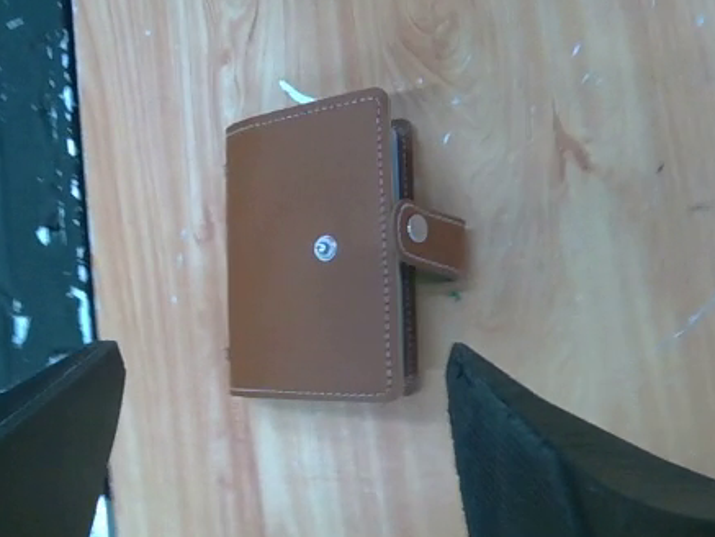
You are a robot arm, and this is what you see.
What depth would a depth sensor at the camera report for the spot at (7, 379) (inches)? 12.3 inches.
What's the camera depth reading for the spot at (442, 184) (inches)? 10.5 inches.
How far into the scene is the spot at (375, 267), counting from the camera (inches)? 9.1 inches.
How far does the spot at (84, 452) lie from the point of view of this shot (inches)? 4.8 inches.
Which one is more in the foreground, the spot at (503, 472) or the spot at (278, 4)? The spot at (503, 472).
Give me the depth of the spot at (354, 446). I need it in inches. 10.6 inches.
